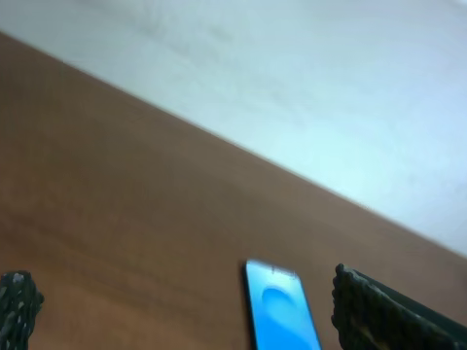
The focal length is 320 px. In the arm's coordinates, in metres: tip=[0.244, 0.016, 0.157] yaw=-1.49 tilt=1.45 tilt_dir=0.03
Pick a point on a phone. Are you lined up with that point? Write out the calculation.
Phone: at (283, 330)
Where the gripper would land if it went straight down: below the image
Error right in the image ≈ 0.174 m
Error up in the image ≈ 0.112 m
Image right, in the arm's axes = (cos(yaw), sin(yaw)) = (cos(-1.49), sin(-1.49)) = (0.081, -0.997)
Image up, in the arm's axes = (-sin(yaw), cos(yaw)) = (0.997, 0.081)
Move = error right * image right + error up * image up = 0.174 * (0.081, -0.997) + 0.112 * (0.997, 0.081) = (0.126, -0.164) m
Target = tip + move = (0.244, 0.016) + (0.126, -0.164) = (0.370, -0.148) m
Distance to move = sqrt(0.126^2 + (-0.164)^2) = 0.207 m
Lined up (within 0.02 m)? 0.207 >= 0.02, so no
